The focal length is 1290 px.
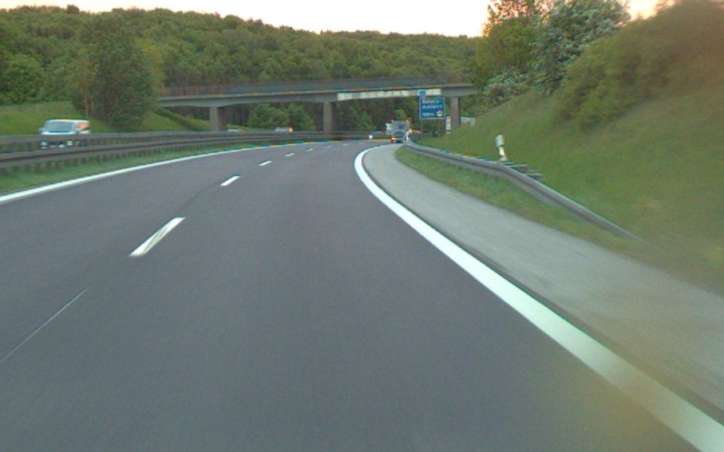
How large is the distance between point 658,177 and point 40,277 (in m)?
16.3

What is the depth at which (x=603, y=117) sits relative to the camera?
43281mm

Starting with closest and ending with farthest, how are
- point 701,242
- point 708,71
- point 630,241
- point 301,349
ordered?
point 301,349 → point 701,242 → point 630,241 → point 708,71

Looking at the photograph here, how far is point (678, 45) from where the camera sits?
1685 inches

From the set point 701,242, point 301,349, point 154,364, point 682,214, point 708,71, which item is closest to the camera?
point 154,364

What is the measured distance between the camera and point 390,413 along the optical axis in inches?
280

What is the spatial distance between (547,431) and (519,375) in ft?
4.70

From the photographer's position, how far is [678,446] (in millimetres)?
6604

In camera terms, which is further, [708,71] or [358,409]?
[708,71]

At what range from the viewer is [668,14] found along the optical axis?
145ft

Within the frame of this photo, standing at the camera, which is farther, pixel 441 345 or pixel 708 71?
pixel 708 71

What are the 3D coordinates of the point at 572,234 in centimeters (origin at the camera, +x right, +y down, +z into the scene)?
(300, 11, 1857)

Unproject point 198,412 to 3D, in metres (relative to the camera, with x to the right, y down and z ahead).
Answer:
(-0.88, 0.95, 6.94)

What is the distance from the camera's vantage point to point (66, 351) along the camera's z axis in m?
8.83

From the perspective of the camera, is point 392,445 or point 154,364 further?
point 154,364

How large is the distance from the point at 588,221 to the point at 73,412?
13230 mm

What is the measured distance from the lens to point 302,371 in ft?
26.6

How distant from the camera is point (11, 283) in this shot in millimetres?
12290

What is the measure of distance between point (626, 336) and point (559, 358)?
113 centimetres

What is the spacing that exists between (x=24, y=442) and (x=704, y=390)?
3.98m

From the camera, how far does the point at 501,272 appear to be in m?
14.0

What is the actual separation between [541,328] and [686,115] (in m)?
26.0

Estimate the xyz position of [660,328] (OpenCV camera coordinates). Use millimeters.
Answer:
(2320, 758, 10227)
